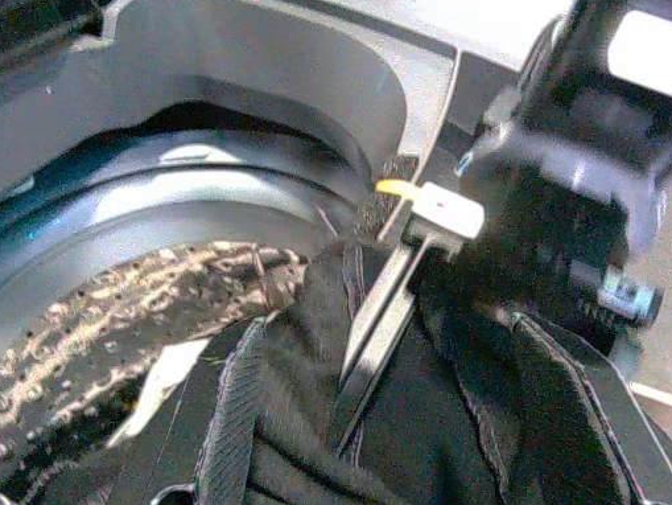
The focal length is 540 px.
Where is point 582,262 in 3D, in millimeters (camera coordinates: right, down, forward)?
(70, 3, 153)

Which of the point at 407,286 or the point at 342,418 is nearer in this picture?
the point at 342,418

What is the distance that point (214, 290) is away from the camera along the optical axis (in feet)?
1.82

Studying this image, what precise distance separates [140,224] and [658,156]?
43.7 cm

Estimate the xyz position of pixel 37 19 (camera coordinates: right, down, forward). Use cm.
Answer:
(-19.9, -15.6, 34.4)

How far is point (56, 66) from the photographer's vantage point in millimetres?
352

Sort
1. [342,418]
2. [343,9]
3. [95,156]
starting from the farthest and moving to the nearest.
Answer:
1. [95,156]
2. [343,9]
3. [342,418]

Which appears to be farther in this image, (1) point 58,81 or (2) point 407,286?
(1) point 58,81

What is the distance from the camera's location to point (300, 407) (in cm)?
14.8

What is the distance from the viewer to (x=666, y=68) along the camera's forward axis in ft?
0.39

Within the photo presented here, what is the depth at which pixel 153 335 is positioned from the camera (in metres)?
0.57

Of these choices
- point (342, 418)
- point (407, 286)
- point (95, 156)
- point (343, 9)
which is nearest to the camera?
point (342, 418)

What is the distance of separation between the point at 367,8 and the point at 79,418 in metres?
0.48

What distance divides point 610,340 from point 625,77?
7.1 centimetres

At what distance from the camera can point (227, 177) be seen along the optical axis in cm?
46.6

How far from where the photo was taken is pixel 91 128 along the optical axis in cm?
39.4

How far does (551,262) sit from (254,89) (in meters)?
0.30

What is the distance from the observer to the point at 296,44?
36.2 cm

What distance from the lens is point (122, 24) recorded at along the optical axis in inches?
14.57

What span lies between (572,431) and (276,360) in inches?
3.84

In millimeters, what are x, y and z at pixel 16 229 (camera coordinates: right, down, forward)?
(-258, -19, 413)

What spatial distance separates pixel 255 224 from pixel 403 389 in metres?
0.35

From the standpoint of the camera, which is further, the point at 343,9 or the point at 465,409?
the point at 343,9
